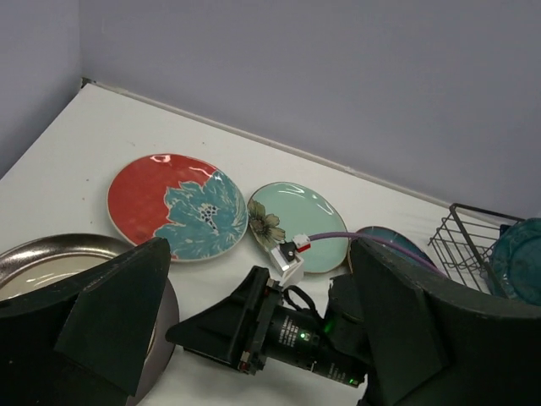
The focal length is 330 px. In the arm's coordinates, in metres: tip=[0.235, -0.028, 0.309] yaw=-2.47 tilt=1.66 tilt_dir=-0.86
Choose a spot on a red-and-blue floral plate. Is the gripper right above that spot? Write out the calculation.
Red-and-blue floral plate: pixel (169, 207)
Where the gripper would land: below the image
Error right in the image ≈ -0.054 m
Error up in the image ≈ 0.264 m
Image right, in the arm's axes = (cos(yaw), sin(yaw)) = (cos(-2.47), sin(-2.47)) = (-0.783, -0.622)
Image up, in the arm's axes = (-sin(yaw), cos(yaw)) = (0.622, -0.783)
Move = error right × image right + error up × image up = -0.054 × (-0.783, -0.622) + 0.264 × (0.622, -0.783) = (0.206, -0.173) m
Target = tip + move = (0.235, -0.028) + (0.206, -0.173) = (0.441, -0.201) m
Length of the move = √(0.206² + (-0.173)²) = 0.269 m
Lined up (within 0.02 m)? 0.269 ≥ 0.02, so no
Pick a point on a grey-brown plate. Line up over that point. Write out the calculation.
Grey-brown plate: pixel (51, 262)
Where the gripper would land: below the image
Error right in the image ≈ -0.167 m
Error up in the image ≈ 0.135 m
Image right, in the arm's axes = (cos(yaw), sin(yaw)) = (cos(-2.47), sin(-2.47)) = (-0.783, -0.622)
Image up, in the arm's axes = (-sin(yaw), cos(yaw)) = (0.622, -0.783)
Move = error right × image right + error up × image up = -0.167 × (-0.783, -0.622) + 0.135 × (0.622, -0.783) = (0.215, -0.002) m
Target = tip + move = (0.235, -0.028) + (0.215, -0.002) = (0.450, -0.030) m
Length of the move = √(0.215² + (-0.002)²) = 0.215 m
Already lined up (within 0.02 m)? 0.215 ≥ 0.02, so no
